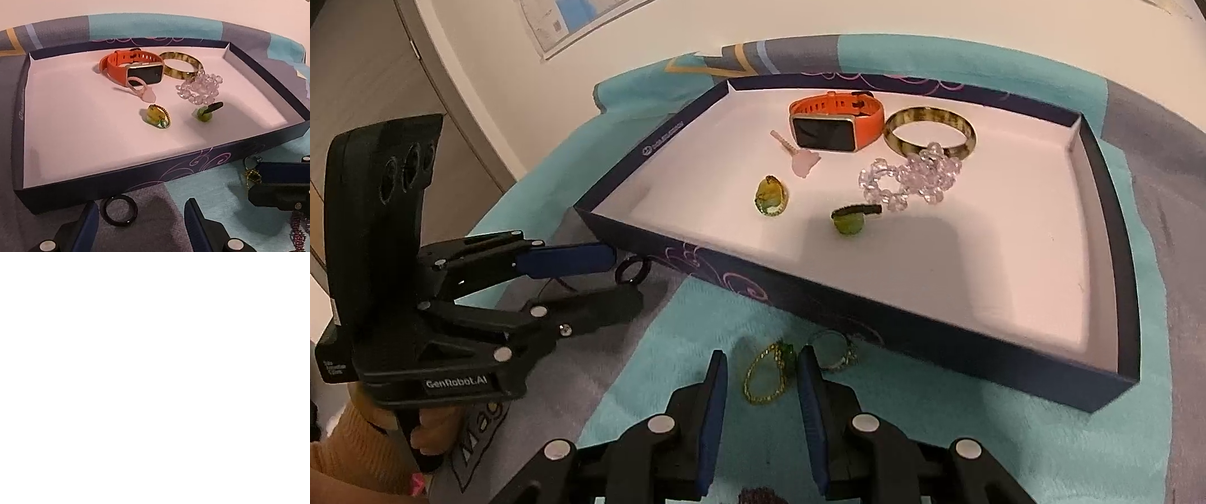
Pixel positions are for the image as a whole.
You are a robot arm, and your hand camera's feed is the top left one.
Query: Pixel (90, 123) — depth?
Result: 17.7 cm
Query: Let me know the depth of the dark blue tray @ (125, 177).
Result: 12.2 cm
Query: Who is nearer to the camera, pixel (11, 134) or the orange watch @ (132, 64)?
Result: pixel (11, 134)
Query: Need the camera-distance difference: pixel (223, 27) minus pixel (291, 152).
Result: 18.2 cm
